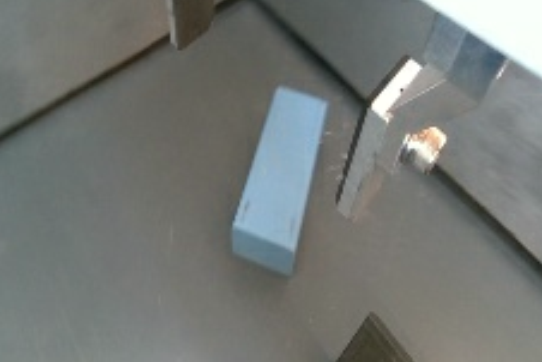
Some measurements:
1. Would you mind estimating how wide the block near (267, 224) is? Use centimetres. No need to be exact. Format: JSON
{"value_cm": 4}
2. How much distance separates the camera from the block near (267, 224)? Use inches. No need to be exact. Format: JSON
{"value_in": 9}
